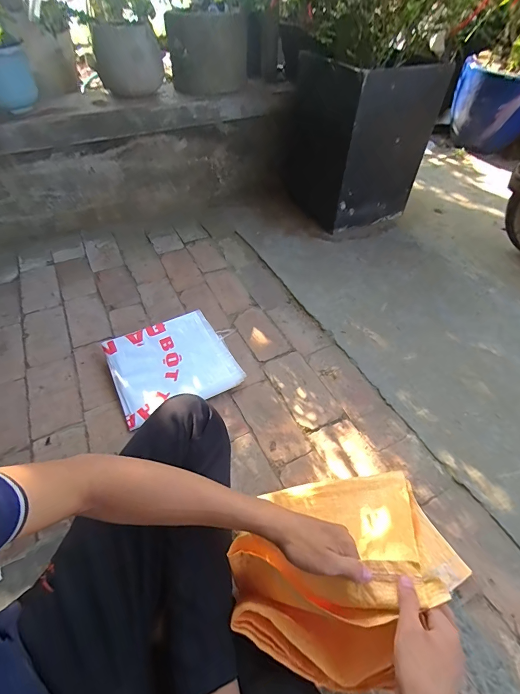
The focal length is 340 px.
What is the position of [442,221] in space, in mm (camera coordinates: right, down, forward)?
(737, -506, 1363)

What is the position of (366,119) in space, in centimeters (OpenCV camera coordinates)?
(30.4, -65.0, 96.6)

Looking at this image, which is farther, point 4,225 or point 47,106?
point 4,225

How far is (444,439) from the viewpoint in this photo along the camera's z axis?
70.8 cm

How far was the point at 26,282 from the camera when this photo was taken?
1.033 meters

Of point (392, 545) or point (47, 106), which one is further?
point (47, 106)

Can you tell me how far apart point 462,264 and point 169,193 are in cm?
109.8

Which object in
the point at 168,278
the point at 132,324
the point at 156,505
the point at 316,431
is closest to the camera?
the point at 156,505

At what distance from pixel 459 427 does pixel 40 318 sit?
1.085 meters

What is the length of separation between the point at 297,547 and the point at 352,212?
1102mm

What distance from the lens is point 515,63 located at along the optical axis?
1550 millimetres

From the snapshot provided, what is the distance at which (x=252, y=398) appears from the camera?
0.778m

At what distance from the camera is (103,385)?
31.42 inches

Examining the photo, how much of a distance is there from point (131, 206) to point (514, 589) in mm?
1484

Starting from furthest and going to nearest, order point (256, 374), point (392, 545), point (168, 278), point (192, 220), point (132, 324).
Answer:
point (192, 220), point (168, 278), point (132, 324), point (256, 374), point (392, 545)

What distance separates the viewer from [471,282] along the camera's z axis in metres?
1.085

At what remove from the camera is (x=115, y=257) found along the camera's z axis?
44.19 inches

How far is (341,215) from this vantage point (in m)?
1.176

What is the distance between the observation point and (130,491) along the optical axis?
369mm

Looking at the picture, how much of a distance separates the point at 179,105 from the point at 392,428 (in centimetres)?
111.5

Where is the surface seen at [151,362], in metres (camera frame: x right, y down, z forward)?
(-0.254, 0.037, 0.791)

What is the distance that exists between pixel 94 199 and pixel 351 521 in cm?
127.5

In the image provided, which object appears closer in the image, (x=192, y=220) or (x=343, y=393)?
(x=343, y=393)
